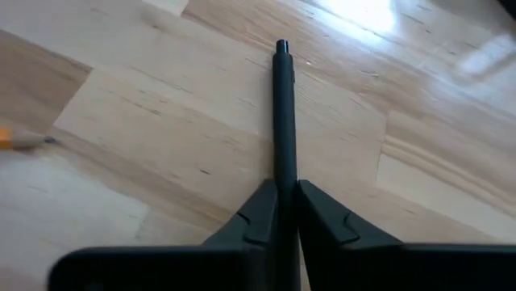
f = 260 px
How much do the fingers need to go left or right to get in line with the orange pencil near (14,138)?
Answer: Best guess: 106 mm left.
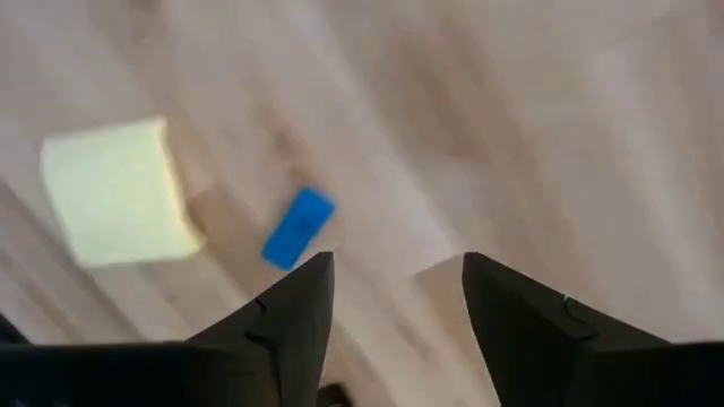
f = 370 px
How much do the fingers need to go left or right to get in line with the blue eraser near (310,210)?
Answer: Best guess: 42 mm left.
